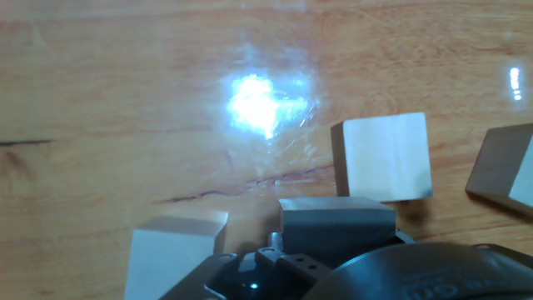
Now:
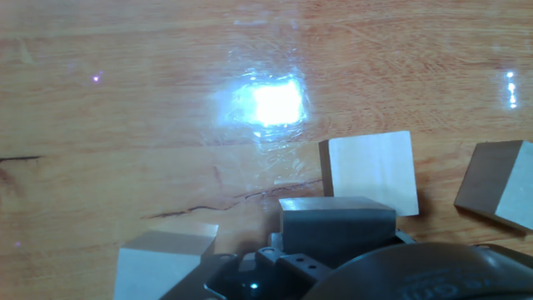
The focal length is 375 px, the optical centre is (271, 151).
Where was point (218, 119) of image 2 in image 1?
[229, 103]
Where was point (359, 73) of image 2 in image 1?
[371, 58]
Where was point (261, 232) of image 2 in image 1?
[272, 219]
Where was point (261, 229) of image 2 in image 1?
[272, 215]
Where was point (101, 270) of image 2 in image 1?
[112, 254]
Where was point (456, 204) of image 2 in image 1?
[467, 190]
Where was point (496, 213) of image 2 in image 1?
[510, 196]
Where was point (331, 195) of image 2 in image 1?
[344, 181]
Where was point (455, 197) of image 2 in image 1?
[466, 183]
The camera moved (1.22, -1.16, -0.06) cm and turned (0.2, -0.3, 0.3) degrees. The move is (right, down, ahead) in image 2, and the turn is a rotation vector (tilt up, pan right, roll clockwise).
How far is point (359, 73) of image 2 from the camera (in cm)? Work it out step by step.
Match in image 1: (371, 58)
Lens distortion: small
With the camera's turn undone = (371, 58) rotated by (-0.2, 0.3, -0.3) degrees = (373, 59)
Shift in x = 373 - 359 = 14 px
Pixels from centre = 373 - 271 = 102 px
Depth = (focal length · move right - pixels from centre · move ahead) / shift = (375 · 1.22 - 102 · (-0.06)) / 14 = (457.5 - (-6.12)) / 14 = 463.62 / 14 = 33.1 cm
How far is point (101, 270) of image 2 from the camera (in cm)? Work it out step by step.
Match in image 1: (112, 254)
Lens distortion: small
With the camera's turn undone = (112, 254) rotated by (-0.2, 0.3, -0.3) degrees = (115, 256)
Shift in x = 115 - 101 = 14 px
Pixels from centre = 115 - 271 = -156 px
Depth = (focal length · move right - pixels from centre · move ahead) / shift = (375 · 1.22 - (-156) · (-0.06)) / 14 = (457.5 - 9.36) / 14 = 448.14 / 14 = 32.0 cm
